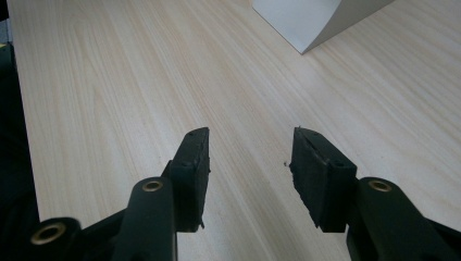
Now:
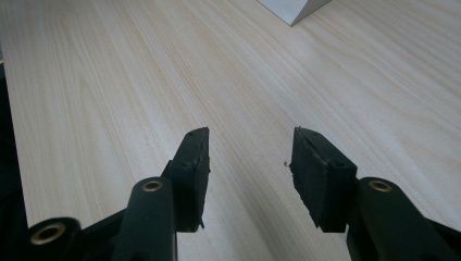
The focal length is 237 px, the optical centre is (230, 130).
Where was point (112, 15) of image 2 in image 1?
[126, 27]
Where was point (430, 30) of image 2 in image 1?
[432, 71]
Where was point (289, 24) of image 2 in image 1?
[300, 52]
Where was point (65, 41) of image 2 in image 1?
[79, 50]
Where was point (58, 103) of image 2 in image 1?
[71, 114]
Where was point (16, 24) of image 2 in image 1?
[30, 27]
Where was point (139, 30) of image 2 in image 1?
[153, 45]
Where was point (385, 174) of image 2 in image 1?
hidden
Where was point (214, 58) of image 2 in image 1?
[226, 80]
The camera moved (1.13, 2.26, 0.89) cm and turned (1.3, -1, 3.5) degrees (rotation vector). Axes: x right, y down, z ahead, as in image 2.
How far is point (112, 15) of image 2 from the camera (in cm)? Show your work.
Same point in image 1: (126, 27)
Lens distortion: small
Without the rotation = (126, 27) rotated by (-1.3, 1, -3.5) degrees = (126, 40)
Shift in y = 40 − 15 = 25 px
Pixels from centre = 40 − 130 = -90 px
Depth = (focal length × move down − pixels from centre × move ahead) ÷ shift = (237 × 2.26 − (-90) × 0.89) ÷ 25 = (535.62 − (-80.1)) ÷ 25 = 615.72 ÷ 25 = 24.6 cm
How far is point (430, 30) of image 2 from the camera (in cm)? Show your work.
Same point in image 1: (432, 71)
Lens distortion: small
Without the rotation = (432, 71) rotated by (-1.3, 1, -3.5) degrees = (434, 63)
Shift in y = 63 − 30 = 33 px
Pixels from centre = 63 − 130 = -67 px
Depth = (focal length × move down − pixels from centre × move ahead) ÷ shift = (237 × 2.26 − (-67) × 0.89) ÷ 33 = (535.62 − (-59.63)) ÷ 33 = 595.25 ÷ 33 = 18.0 cm
